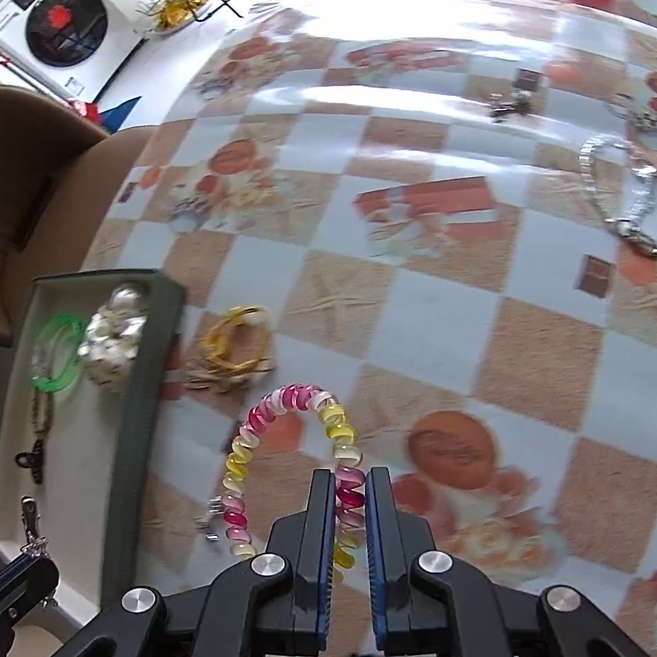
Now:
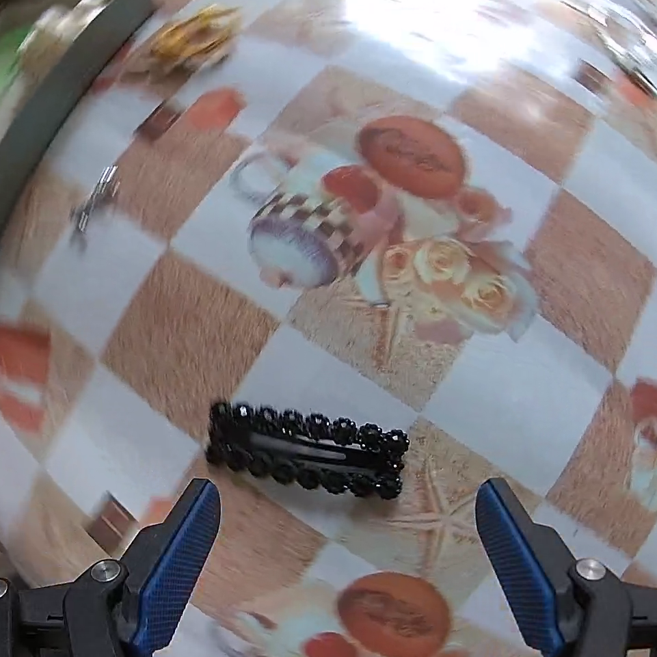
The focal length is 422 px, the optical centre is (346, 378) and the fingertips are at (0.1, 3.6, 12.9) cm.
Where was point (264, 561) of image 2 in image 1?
out of view
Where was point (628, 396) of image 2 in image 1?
[649, 584]
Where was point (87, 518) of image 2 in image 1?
out of view
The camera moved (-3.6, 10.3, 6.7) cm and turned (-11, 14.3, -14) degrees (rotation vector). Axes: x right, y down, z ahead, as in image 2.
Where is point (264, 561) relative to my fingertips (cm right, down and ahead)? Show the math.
Match in image 1: out of view, so can't triangulate
Depth ≈ 16.3 cm
Right of the camera ≈ -3.4 cm
Down from the camera ≈ 7.7 cm
Offset = (right, down, depth) - fingertips = (-3.4, 7.7, 16.3) - (0.1, 3.6, 12.9) = (-3.5, 4.1, 3.4) cm
If I closed now, would that point be between the fingertips? no
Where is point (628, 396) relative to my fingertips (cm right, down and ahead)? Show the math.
Match in image 1: (649, 584)
Lens distortion: too large to triangulate
Depth ≈ 16.0 cm
Right of the camera ≈ 12.8 cm
Down from the camera ≈ 0.8 cm
Offset = (right, down, depth) - fingertips = (12.8, 0.8, 16.0) - (0.1, 3.6, 12.9) = (12.7, -2.8, 3.1) cm
If I closed now, would that point be between the fingertips? no
